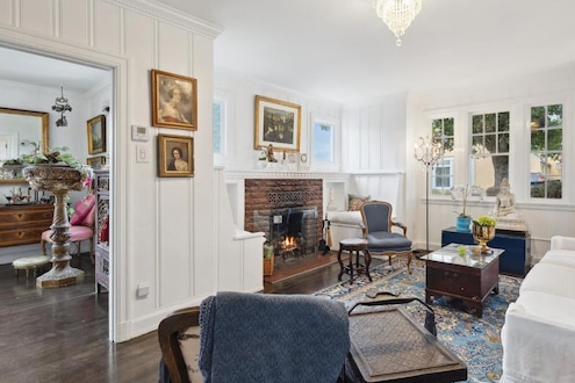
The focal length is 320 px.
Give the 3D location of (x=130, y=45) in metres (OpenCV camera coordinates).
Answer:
(-1.23, -1.17, 2.70)

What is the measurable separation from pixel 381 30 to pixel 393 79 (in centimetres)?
167

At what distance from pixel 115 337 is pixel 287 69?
3.42 m

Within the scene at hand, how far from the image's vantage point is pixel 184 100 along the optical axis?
298 cm

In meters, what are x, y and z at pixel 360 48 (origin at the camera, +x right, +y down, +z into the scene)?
(0.83, -1.61, 3.51)

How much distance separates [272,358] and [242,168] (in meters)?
4.02

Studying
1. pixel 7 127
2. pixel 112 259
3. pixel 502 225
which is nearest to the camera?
pixel 112 259

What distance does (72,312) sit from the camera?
3320 millimetres

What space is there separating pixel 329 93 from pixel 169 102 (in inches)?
127

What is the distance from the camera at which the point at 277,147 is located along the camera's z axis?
16.8 feet

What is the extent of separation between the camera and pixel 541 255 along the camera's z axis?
4206mm

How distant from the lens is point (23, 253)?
5.39 metres

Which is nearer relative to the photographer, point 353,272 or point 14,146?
point 353,272

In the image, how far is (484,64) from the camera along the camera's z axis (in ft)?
12.6

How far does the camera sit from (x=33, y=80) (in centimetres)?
514

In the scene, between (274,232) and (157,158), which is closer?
(157,158)

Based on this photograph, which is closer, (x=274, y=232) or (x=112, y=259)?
(x=112, y=259)

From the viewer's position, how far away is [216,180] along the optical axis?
3282 mm

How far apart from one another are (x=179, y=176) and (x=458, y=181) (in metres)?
4.21

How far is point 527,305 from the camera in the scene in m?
1.69

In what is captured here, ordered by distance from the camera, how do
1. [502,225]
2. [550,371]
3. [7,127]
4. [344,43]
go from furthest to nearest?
[7,127] > [502,225] > [344,43] > [550,371]

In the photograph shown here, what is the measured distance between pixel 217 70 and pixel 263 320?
414 cm

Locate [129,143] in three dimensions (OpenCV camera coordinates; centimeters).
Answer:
(-124, -39, 272)
